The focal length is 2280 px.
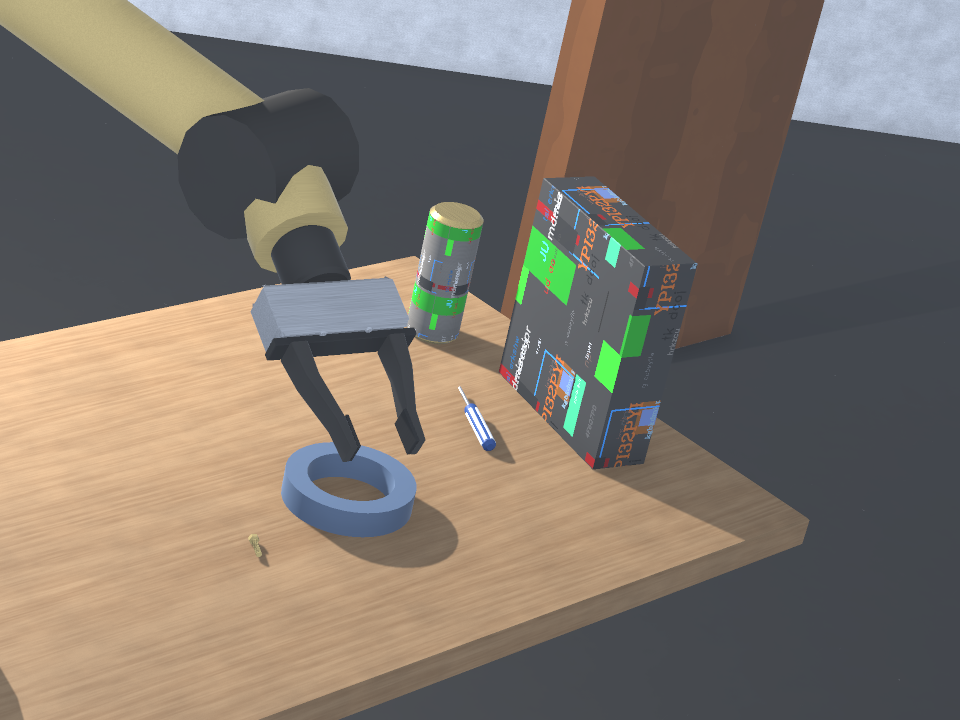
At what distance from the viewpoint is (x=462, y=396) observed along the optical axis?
2.146 meters

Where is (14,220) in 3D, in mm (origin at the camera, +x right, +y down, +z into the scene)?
(-846, -254, 4141)

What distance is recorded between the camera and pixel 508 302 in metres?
3.896

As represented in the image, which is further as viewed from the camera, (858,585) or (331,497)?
(858,585)

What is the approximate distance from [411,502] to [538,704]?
1270 mm

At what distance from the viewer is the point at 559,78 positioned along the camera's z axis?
146.02 inches

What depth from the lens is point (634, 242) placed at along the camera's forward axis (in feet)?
6.665

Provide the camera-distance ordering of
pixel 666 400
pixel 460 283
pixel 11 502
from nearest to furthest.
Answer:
pixel 11 502 → pixel 460 283 → pixel 666 400

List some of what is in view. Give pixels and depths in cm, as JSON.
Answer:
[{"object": "can", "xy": [444, 272], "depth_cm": 220.4}]

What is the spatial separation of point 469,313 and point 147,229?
2001 mm

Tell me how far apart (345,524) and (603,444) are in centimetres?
29.2

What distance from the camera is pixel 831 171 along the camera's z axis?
519.2cm

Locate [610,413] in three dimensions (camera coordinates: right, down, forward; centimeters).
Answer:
(11.8, 4.8, 206.0)

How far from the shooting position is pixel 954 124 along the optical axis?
5.509 meters

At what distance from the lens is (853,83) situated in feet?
17.788

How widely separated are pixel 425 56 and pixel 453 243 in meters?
3.118

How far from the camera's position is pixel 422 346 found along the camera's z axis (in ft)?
7.332

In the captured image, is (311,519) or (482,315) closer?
(311,519)
